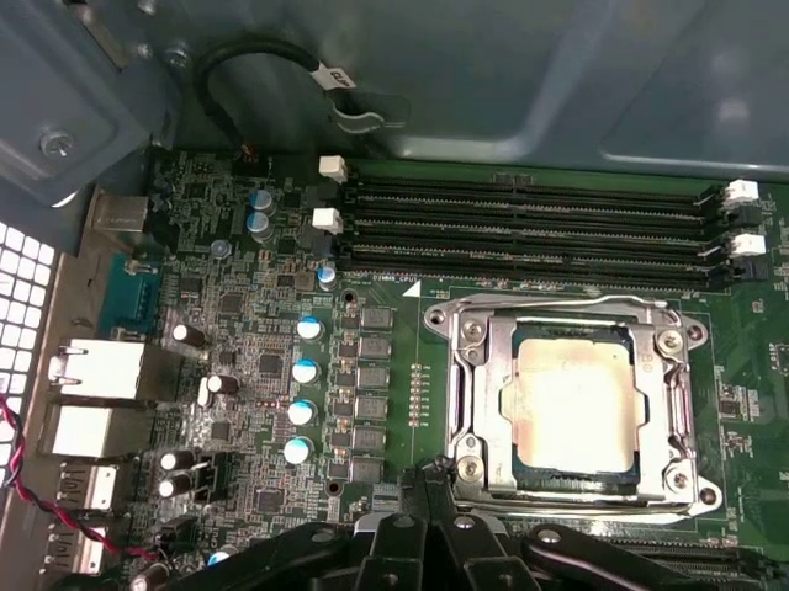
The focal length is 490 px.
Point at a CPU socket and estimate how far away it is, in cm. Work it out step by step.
Pixel: (571, 411)
Opposite edges: (448, 407), (691, 409)
Apparent span = sqrt((691 - 448)^2 + (409 - 407)^2) = 243 px
Physical span ≈ 8.3 cm
Distance from the camera = focal length * physical span / apparent span = 490 * 8.3 / 243 = 16.7 cm
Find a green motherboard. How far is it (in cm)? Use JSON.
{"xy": [248, 298], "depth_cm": 18.1}
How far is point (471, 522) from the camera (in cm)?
11.2
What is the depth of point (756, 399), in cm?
17.3
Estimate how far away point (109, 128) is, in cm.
12.8
